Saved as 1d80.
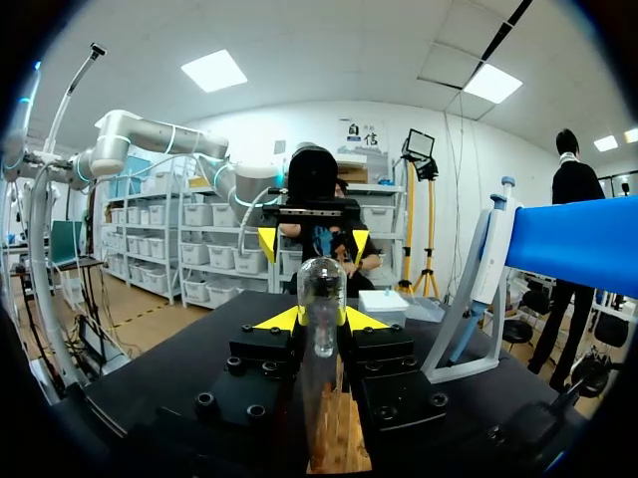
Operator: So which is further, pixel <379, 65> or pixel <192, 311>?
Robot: Pixel <192, 311>.
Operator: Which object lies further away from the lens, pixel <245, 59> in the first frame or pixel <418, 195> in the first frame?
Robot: Pixel <418, 195> in the first frame.
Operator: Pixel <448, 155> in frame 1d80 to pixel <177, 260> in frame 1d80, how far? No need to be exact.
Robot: About 3.6 m.
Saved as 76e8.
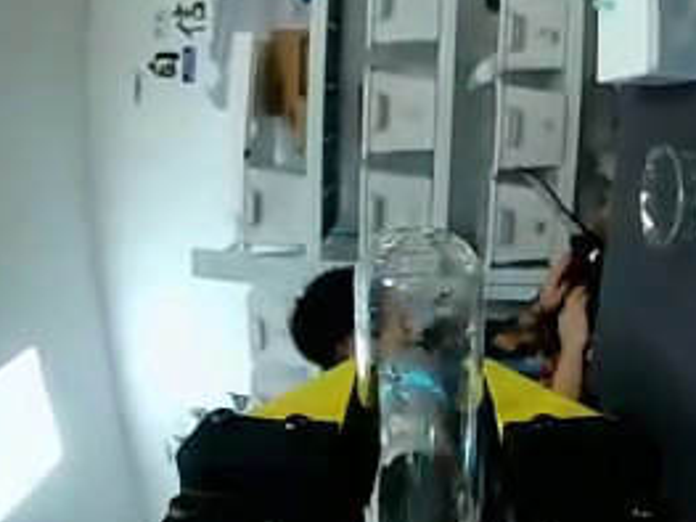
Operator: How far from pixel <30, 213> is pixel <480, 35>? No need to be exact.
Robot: About 2.0 m.
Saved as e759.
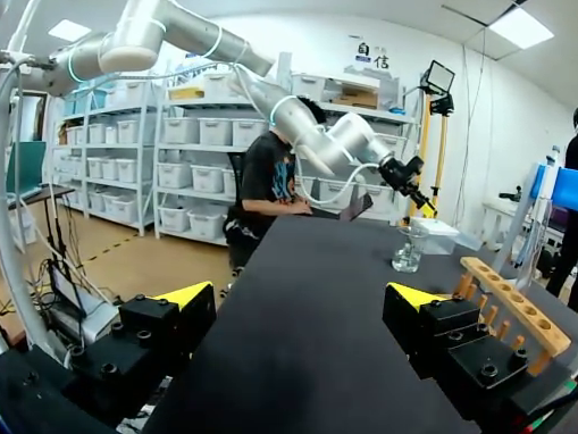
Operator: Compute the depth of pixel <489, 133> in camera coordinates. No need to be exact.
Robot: About 2.0 m.
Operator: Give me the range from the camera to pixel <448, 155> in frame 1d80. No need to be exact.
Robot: About 2.2 m.
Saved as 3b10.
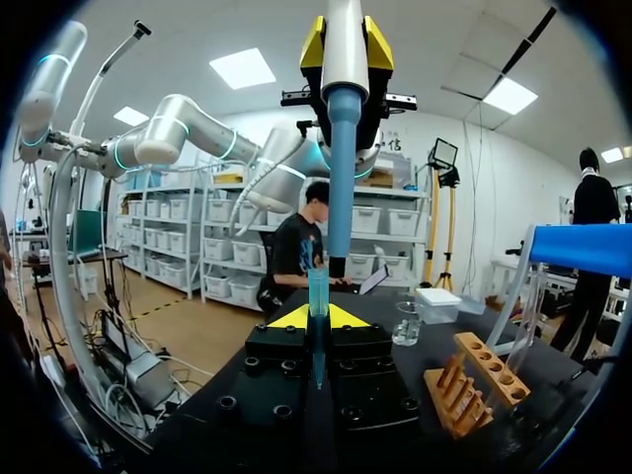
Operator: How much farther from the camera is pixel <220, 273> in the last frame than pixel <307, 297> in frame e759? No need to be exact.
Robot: 2.0 m.
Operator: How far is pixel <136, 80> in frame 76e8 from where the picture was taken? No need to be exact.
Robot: About 2.4 m.
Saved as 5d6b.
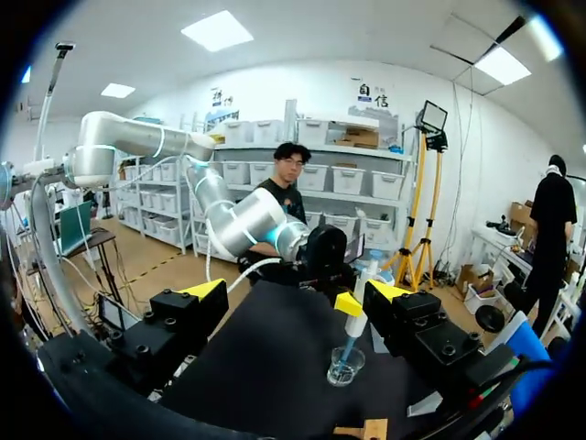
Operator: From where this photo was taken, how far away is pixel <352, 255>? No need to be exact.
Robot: About 1.1 m.
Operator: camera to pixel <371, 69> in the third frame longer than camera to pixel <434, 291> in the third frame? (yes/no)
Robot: Yes.
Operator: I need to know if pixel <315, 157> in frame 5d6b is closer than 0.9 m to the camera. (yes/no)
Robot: No.
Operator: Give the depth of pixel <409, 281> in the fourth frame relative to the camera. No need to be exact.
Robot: About 1.8 m.
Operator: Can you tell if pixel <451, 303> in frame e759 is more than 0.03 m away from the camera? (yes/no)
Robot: Yes.
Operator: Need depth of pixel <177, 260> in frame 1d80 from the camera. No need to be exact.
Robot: About 2.2 m.
